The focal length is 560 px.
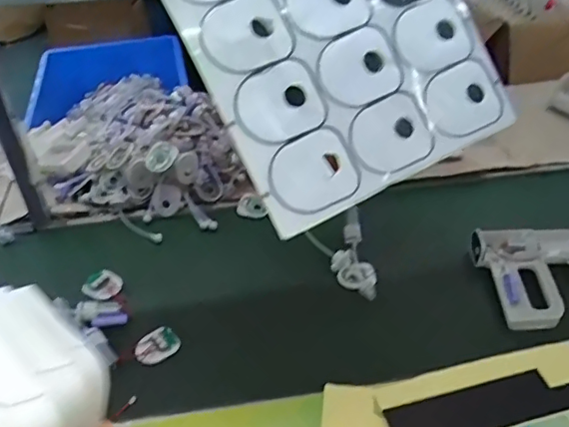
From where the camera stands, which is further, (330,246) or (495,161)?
(495,161)

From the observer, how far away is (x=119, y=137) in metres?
1.102

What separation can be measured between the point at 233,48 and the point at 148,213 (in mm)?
756

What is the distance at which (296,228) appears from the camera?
0.330 metres

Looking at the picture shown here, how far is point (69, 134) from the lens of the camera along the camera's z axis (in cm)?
122.0

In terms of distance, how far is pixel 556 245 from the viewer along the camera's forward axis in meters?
0.920

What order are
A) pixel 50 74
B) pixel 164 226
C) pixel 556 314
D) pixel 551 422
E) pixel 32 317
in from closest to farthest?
pixel 32 317
pixel 551 422
pixel 556 314
pixel 164 226
pixel 50 74

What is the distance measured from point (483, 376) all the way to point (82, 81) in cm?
168.7

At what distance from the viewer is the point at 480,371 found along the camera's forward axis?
728mm

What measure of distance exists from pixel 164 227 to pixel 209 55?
75.9cm

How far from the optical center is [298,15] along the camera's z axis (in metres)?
0.349

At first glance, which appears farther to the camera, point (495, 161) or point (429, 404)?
point (495, 161)

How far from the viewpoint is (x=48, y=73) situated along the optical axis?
1846 millimetres

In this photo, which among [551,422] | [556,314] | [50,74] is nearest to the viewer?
[551,422]

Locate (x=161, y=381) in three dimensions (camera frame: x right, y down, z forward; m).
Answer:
(-0.175, 0.238, 0.792)

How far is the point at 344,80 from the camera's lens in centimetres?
35.3

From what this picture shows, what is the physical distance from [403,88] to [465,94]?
4.5 centimetres

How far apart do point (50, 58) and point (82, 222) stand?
105.7 cm

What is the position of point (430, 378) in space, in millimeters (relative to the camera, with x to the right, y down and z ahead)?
(191, 216, 731)

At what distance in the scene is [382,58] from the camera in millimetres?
362

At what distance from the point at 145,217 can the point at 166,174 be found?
0.300 feet

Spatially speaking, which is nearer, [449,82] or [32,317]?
[32,317]

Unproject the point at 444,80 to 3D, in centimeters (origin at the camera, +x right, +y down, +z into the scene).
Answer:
(10.6, -8.9, 37.1)
